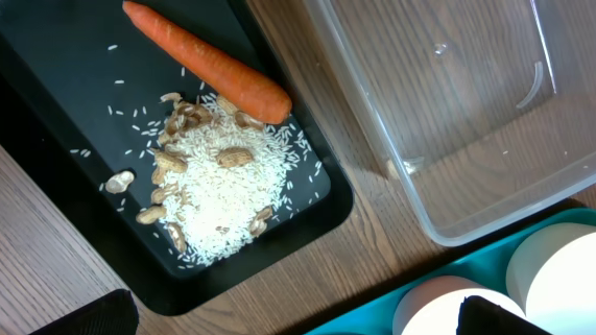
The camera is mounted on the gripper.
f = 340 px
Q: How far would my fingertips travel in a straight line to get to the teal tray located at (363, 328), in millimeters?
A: approximately 269 millimeters
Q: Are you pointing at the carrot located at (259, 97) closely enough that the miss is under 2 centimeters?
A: no
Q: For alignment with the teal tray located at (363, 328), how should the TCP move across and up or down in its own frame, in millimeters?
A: 65 millimeters right, then 199 millimeters down
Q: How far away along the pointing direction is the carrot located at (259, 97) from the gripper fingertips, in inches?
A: approximately 6.7 inches
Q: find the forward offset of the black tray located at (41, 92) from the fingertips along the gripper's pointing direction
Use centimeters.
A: approximately 18.5 centimeters
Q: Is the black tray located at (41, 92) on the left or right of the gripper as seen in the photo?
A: left
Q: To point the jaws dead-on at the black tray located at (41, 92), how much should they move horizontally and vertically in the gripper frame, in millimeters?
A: 192 millimeters left, then 27 millimeters up
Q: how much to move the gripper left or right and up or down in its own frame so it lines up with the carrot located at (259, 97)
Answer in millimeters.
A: 27 millimeters left, then 25 millimeters up
